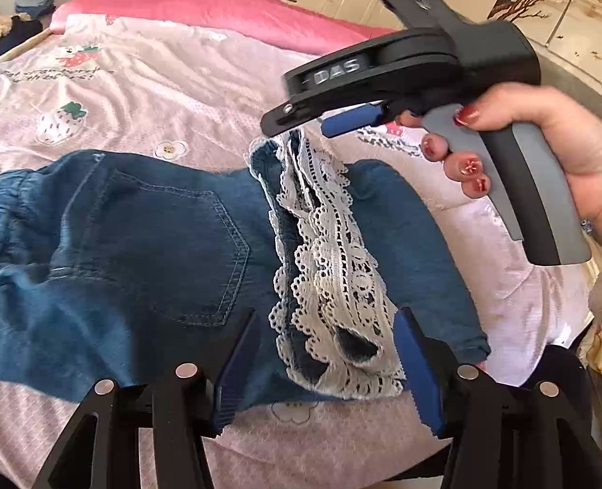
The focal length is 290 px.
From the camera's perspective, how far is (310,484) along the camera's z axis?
0.135m

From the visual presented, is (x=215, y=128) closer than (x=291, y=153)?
No

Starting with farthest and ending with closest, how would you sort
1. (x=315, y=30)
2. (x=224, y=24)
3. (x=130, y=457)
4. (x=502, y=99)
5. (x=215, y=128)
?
(x=315, y=30)
(x=224, y=24)
(x=215, y=128)
(x=502, y=99)
(x=130, y=457)

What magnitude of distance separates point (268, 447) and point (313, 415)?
0.109 feet

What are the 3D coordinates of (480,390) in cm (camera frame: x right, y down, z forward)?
(4.7, 4.0, 6.0)

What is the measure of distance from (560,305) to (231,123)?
52.6 cm

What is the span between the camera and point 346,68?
0.383 ft

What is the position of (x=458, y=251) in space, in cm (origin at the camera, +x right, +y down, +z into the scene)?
(17.2, 0.8, 28.8)

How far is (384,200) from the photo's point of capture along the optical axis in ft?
0.846

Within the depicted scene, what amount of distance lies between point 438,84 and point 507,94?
0.114 ft

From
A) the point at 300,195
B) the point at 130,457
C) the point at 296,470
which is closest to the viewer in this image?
the point at 130,457

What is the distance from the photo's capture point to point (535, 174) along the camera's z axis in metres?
0.111

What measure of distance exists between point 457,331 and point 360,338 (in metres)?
0.088

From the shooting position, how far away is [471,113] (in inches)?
4.59

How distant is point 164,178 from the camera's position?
0.189 meters

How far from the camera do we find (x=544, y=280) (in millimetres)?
317

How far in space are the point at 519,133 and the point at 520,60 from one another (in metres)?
0.041

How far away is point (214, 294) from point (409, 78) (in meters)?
0.148

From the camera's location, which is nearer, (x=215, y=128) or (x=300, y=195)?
(x=300, y=195)

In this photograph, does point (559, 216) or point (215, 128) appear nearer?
point (559, 216)

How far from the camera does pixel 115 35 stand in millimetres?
436

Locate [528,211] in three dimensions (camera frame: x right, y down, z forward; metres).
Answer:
(0.118, -0.017, 0.118)

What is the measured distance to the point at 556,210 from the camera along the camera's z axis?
0.353 ft
